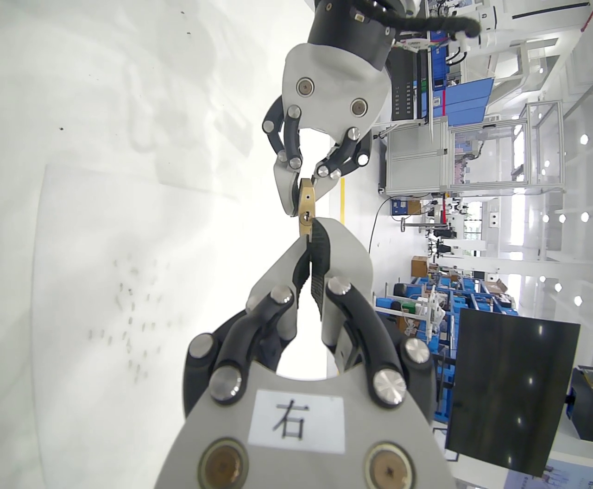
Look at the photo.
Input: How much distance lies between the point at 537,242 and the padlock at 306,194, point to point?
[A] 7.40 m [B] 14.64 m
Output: [A] 7.40 m
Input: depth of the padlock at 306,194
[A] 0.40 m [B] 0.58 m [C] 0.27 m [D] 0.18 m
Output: [D] 0.18 m
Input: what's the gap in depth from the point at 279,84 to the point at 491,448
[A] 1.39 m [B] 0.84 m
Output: [A] 1.39 m
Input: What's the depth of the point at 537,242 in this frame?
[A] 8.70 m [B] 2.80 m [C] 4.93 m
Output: [C] 4.93 m
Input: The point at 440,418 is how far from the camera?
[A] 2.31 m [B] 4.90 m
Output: [A] 2.31 m
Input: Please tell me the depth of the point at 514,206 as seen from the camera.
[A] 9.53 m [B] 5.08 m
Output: [B] 5.08 m
